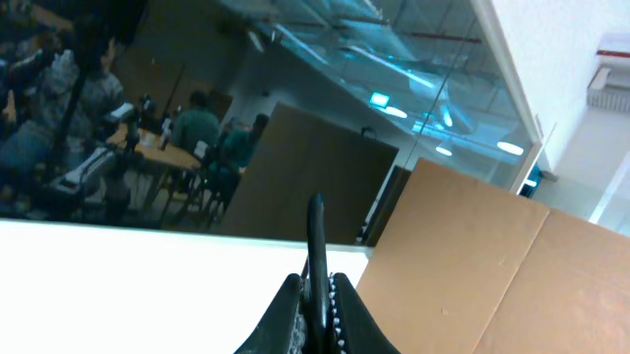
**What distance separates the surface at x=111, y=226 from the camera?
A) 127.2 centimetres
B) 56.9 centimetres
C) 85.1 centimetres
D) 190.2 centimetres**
B

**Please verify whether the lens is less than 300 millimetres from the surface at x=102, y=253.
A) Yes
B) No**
B

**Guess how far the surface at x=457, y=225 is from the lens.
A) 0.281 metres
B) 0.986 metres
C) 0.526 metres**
B

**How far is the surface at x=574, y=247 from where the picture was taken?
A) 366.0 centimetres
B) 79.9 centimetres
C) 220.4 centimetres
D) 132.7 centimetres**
B

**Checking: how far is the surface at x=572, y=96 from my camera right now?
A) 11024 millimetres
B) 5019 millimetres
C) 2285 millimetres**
C

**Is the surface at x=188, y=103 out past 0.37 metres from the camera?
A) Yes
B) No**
A

